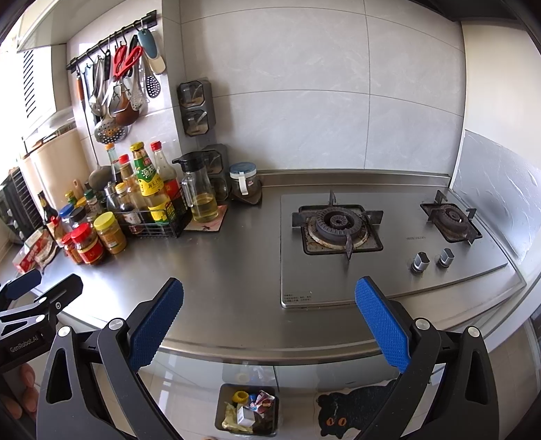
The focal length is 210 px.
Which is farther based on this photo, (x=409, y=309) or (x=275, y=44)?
(x=275, y=44)

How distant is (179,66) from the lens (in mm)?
481

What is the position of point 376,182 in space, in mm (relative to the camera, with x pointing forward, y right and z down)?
(723, 399, -140)

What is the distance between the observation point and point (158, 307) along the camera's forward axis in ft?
0.258

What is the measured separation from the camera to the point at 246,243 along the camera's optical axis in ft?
1.697

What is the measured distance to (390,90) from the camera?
21.13 inches

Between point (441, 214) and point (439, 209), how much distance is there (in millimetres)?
19

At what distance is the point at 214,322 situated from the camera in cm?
34.5

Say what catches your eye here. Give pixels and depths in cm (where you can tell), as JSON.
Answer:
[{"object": "black cat mat", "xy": [351, 412]}, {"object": "two-burner gas stove", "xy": [382, 242], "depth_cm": 46.7}]

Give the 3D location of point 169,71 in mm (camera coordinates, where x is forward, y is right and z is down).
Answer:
(433, -278, -412)

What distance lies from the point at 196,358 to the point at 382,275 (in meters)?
0.397

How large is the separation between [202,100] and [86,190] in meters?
0.543

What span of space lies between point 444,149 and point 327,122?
0.538 metres

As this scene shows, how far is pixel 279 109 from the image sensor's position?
61.1 cm

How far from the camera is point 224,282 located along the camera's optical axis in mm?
421

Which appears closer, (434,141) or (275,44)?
(275,44)

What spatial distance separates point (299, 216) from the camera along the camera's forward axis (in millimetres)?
514

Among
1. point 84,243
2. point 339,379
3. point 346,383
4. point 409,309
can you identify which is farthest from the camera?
point 346,383
